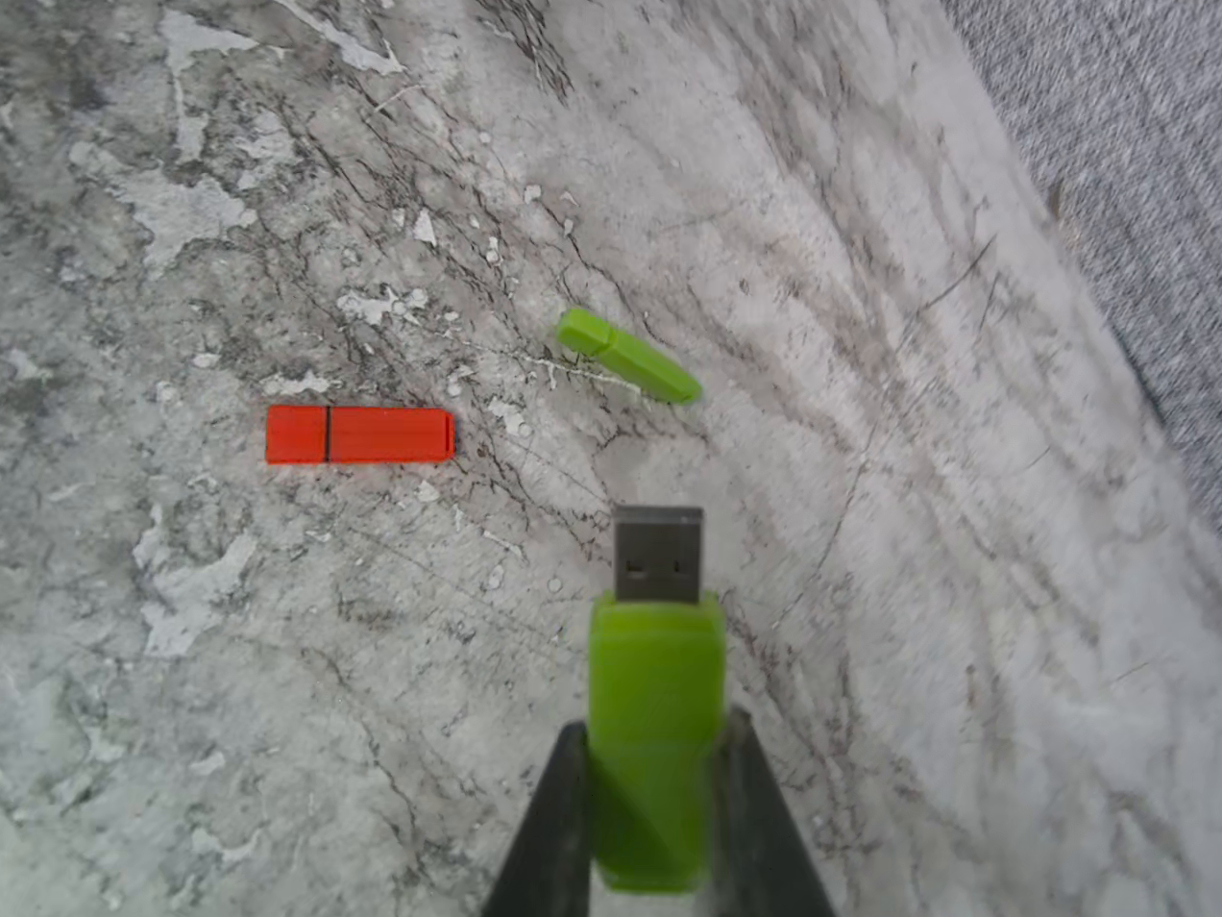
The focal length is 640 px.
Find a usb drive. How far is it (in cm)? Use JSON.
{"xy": [387, 434], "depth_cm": 21.6}
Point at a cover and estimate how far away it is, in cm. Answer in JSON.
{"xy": [297, 434], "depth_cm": 20.5}
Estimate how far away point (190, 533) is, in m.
0.190
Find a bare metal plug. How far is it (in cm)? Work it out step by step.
Location: (660, 552)
Endpoints: (614, 552), (702, 556)
Size in the image = sqrt((702 - 614)^2 + (556 - 552)^2) = 88 px
True size ≈ 1.2 cm
Distance from the camera = focal length * true size / size in the image = 640 * 1.2 / 88 = 8.7 cm
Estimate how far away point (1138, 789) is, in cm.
38.7
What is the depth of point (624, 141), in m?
0.304
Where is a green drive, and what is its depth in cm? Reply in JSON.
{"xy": [656, 704], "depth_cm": 8.5}
